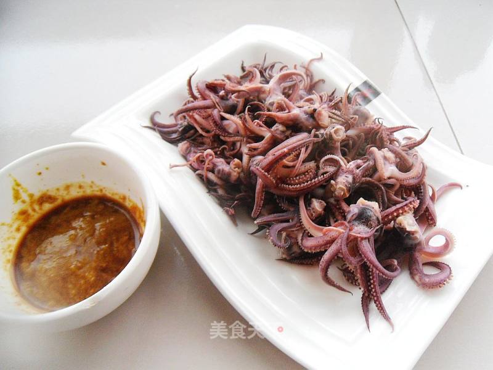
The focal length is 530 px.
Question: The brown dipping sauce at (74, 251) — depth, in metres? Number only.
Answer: 0.336

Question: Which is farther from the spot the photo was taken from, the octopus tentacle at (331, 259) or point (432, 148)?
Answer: point (432, 148)

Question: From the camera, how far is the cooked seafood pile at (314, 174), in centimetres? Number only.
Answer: 34.6

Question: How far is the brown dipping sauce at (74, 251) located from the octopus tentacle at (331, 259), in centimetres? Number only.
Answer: 16.1

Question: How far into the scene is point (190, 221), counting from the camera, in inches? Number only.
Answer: 13.8

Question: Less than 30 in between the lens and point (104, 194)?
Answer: Yes

